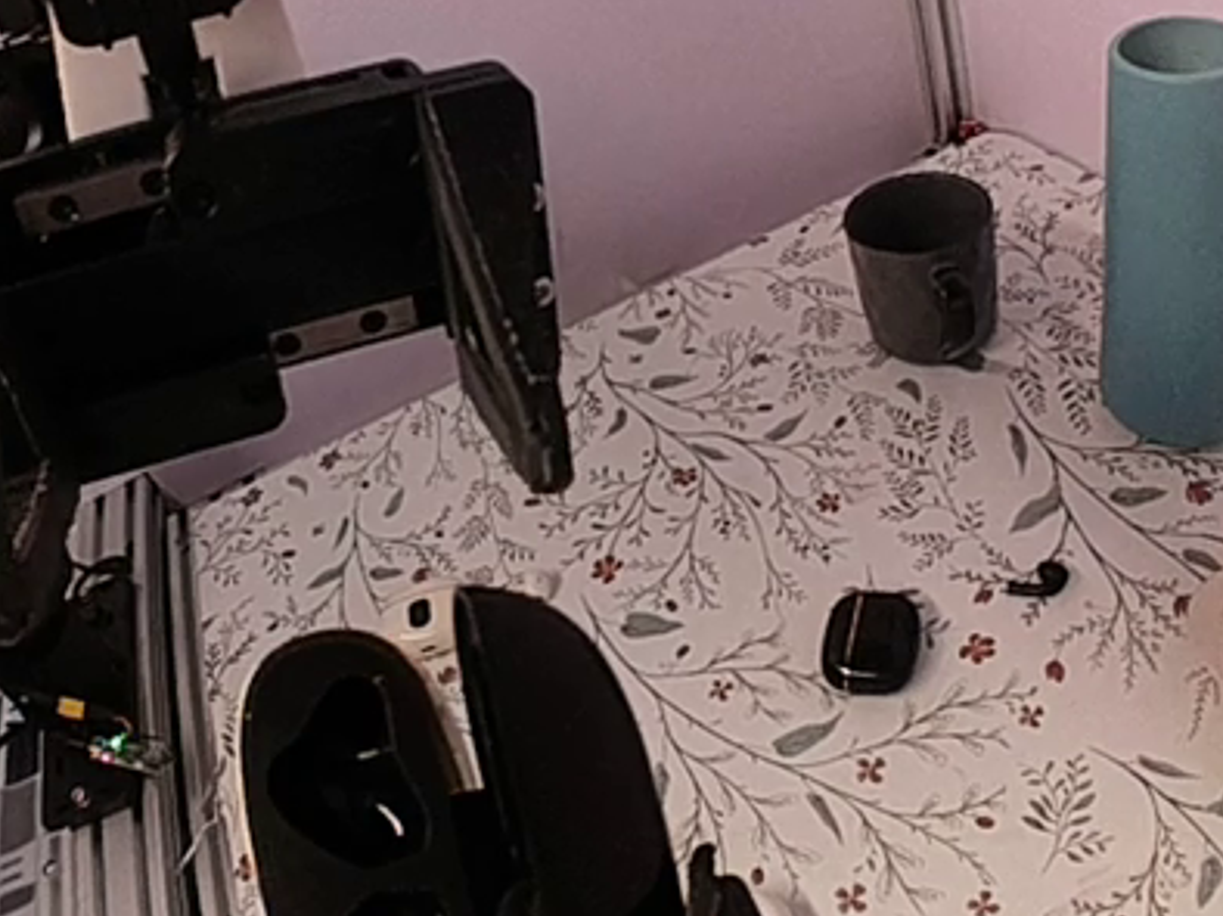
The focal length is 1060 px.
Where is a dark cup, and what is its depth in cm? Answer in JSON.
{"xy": [923, 262], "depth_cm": 56.9}
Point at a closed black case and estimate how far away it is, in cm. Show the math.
Location: (870, 638)
Endpoints: (824, 642), (923, 642)
Size in pixels = 923 - 824 = 99 px
Actual size: about 4.6 cm
Distance = focal length * actual size / size in pixels = 1060 * 4.6 / 99 = 49.3 cm
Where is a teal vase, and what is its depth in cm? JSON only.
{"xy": [1190, 231], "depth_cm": 43.4}
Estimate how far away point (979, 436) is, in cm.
57.1
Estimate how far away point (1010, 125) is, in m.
0.814
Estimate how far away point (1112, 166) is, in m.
0.458
